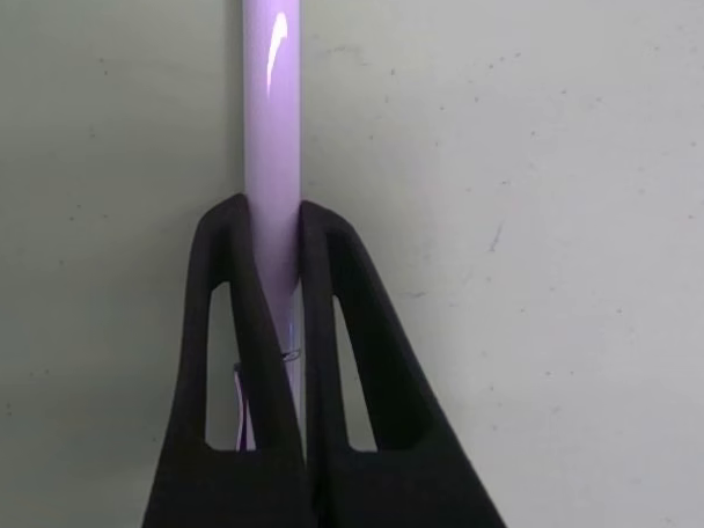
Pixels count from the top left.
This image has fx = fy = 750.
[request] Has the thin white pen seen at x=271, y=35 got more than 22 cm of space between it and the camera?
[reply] no
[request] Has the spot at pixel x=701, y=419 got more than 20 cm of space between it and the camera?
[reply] no
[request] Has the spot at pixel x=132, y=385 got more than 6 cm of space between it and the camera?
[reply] yes
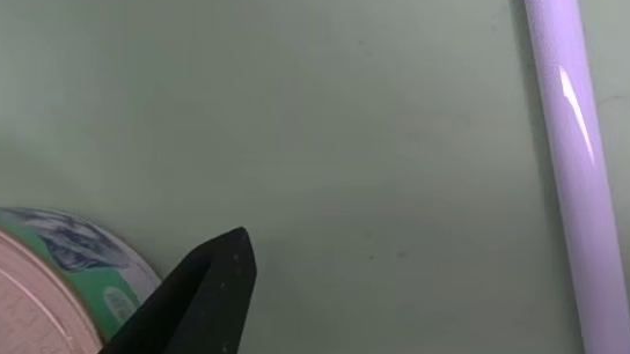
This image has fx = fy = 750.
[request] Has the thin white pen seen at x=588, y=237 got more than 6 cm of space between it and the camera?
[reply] yes
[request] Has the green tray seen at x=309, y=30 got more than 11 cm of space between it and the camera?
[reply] yes
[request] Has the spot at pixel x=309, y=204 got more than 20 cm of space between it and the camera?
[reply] no
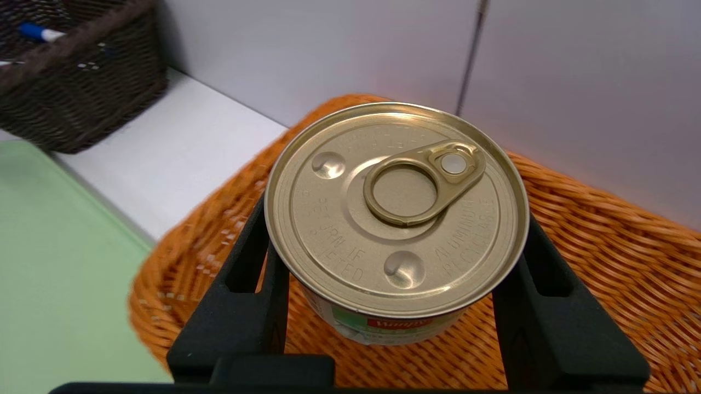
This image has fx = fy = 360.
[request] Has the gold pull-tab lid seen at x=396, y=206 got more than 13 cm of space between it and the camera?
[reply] no
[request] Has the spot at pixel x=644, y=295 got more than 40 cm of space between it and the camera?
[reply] no
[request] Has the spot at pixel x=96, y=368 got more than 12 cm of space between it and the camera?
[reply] yes
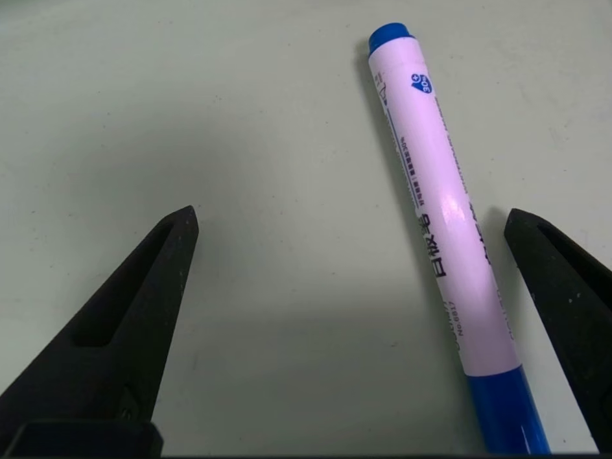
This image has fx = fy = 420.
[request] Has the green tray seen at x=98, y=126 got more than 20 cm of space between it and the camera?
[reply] no
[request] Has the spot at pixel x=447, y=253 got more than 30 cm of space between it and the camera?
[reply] no
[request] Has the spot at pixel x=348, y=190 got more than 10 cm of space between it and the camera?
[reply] yes
